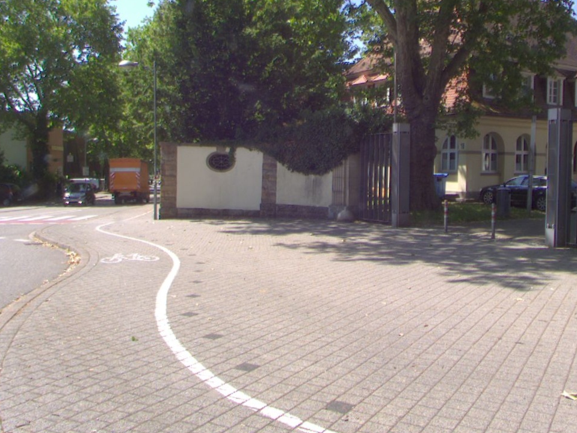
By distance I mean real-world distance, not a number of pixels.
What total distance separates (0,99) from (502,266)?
43.8m

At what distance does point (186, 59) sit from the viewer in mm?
22010

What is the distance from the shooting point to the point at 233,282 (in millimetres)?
8442

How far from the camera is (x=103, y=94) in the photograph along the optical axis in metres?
46.7

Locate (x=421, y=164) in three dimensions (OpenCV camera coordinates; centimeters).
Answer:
(480, -182, 2119)

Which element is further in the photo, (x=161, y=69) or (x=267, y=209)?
(x=161, y=69)

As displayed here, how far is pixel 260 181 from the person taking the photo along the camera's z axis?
72.6ft

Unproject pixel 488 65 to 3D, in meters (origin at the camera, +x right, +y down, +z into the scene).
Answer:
(8.16, -5.88, 23.57)

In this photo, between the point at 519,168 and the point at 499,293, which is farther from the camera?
the point at 519,168

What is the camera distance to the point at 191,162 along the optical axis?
22.5 metres

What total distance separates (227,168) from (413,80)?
7633 mm

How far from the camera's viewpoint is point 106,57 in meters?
44.6

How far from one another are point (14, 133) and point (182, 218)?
102ft

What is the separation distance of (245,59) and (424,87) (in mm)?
6645

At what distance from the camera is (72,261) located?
1143 cm

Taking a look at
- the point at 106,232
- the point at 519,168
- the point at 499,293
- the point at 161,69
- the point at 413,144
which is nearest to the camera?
the point at 499,293

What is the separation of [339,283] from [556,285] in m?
3.10

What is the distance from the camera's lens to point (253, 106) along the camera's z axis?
24509 millimetres

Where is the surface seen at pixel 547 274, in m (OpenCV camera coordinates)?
(4.16, 0.89, 9.47)

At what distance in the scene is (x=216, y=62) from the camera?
70.8 ft

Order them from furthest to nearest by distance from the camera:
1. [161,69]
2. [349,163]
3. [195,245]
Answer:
[161,69]
[349,163]
[195,245]

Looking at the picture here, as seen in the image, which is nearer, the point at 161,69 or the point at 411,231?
the point at 411,231

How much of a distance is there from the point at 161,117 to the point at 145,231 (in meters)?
9.67
